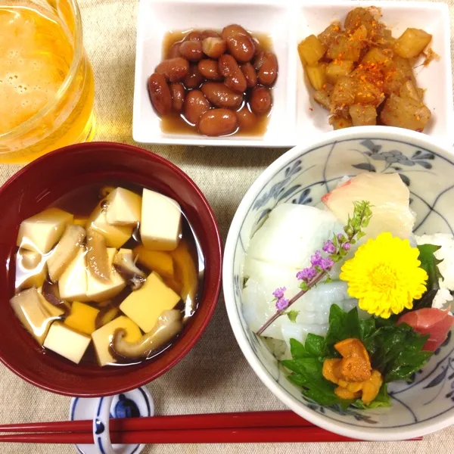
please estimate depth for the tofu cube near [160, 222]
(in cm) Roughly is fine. 41 cm
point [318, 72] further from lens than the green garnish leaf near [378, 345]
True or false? True
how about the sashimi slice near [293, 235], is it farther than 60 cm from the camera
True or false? False
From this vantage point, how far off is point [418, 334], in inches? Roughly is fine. 14 in
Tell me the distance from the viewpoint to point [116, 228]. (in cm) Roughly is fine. 42 cm
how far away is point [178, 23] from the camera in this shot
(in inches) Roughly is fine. 19 in
